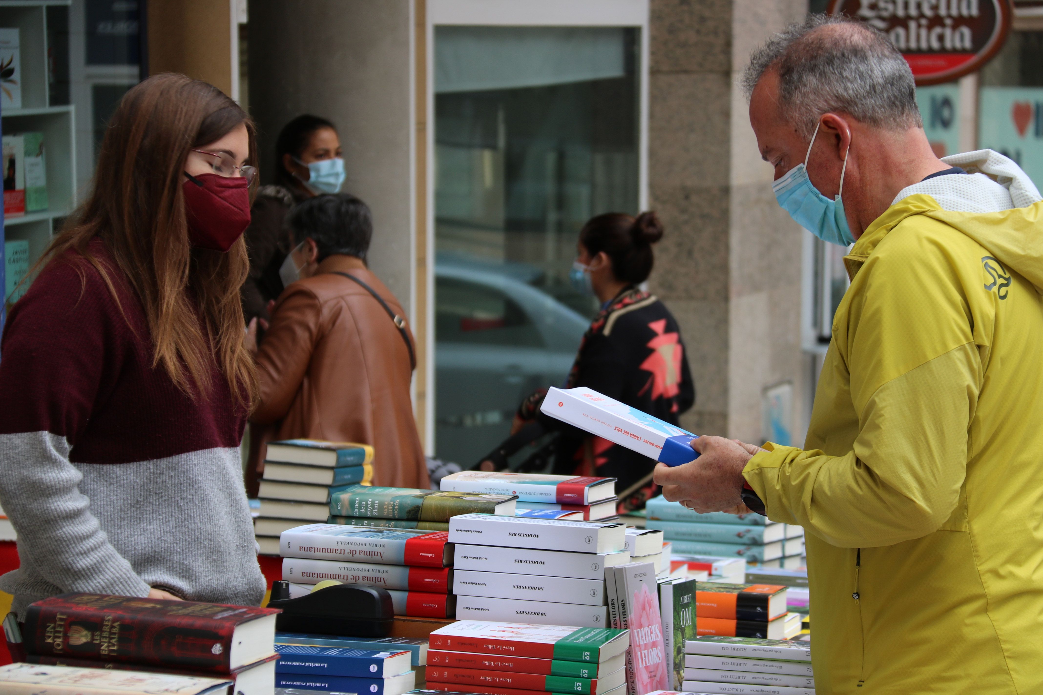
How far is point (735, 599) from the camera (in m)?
5.453
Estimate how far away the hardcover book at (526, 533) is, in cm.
459.4
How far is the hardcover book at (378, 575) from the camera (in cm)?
480.1
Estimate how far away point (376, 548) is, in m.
4.852
